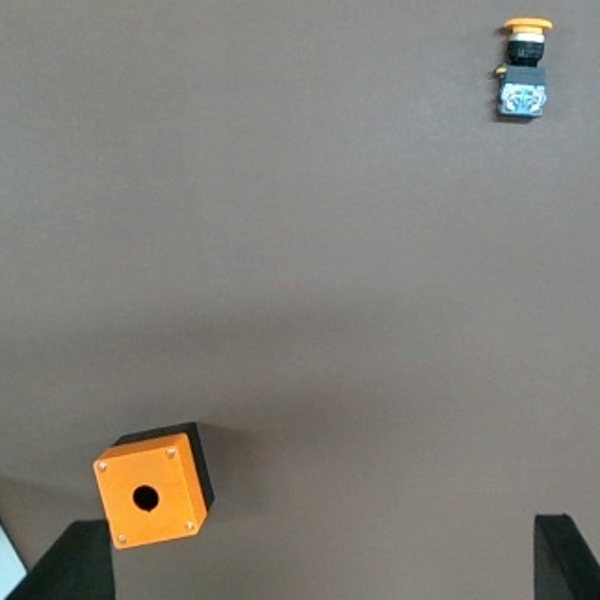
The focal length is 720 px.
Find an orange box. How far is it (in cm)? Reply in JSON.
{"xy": [153, 474], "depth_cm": 58.2}
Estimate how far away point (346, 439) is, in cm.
64.2
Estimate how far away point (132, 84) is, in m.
0.610
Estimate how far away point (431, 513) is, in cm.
64.9
